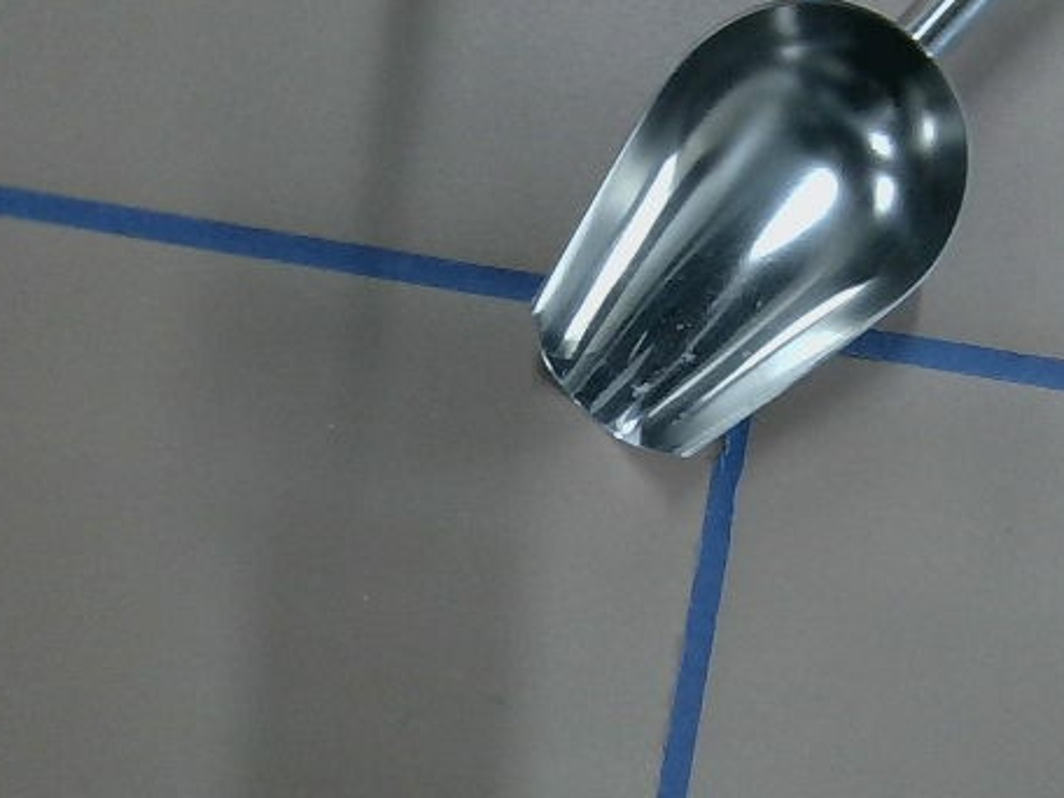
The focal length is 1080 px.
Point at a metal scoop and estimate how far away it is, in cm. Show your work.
Location: (775, 204)
Edge pixels: (695, 51), (953, 223)
Span in the image = √((953 − 695)² + (223 − 51)²) = 310 px
Physical span ≈ 9.3 cm
Depth = focal length × physical span ÷ span in the image = 1080 × 9.3 ÷ 310 = 32.4 cm
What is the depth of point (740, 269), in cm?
34.2
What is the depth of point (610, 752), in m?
0.365
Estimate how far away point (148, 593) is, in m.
0.365
